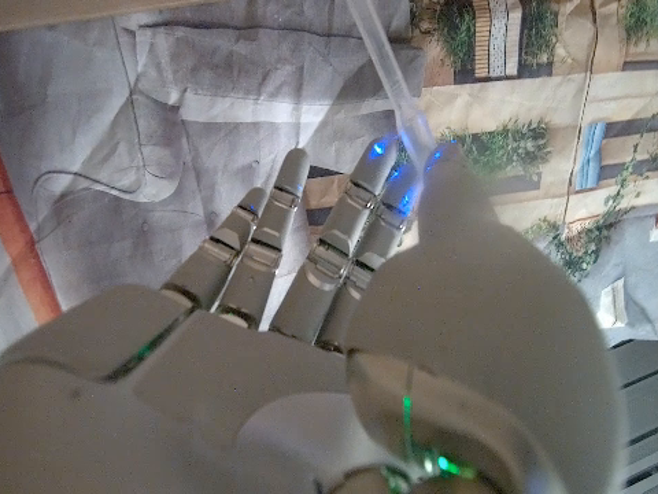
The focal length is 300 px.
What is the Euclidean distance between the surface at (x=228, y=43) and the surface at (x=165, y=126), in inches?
Approximately 5.7 inches

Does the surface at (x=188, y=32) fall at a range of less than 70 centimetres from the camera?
Yep

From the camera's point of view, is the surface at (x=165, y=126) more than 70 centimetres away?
Nope

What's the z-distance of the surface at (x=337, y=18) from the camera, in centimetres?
Approximately 48.6 centimetres

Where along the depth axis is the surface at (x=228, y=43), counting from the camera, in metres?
Approximately 0.442 metres

